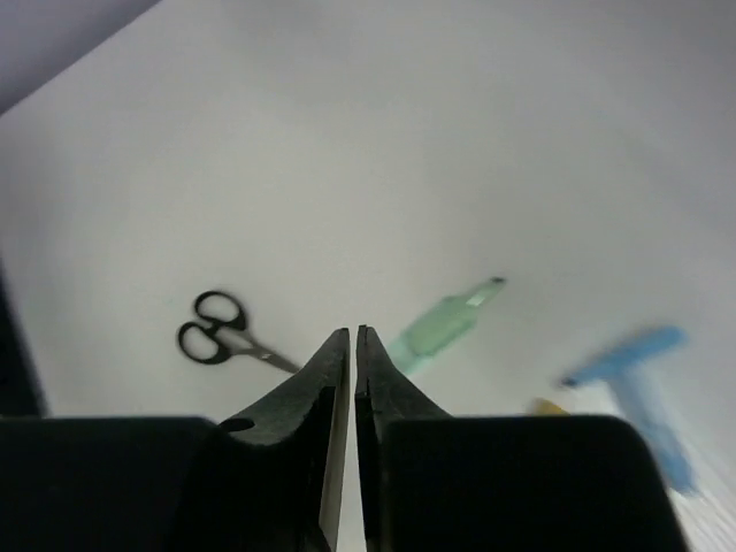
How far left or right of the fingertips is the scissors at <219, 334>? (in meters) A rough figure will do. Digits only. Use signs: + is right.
-0.11

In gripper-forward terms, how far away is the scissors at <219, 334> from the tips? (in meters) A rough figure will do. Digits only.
0.12

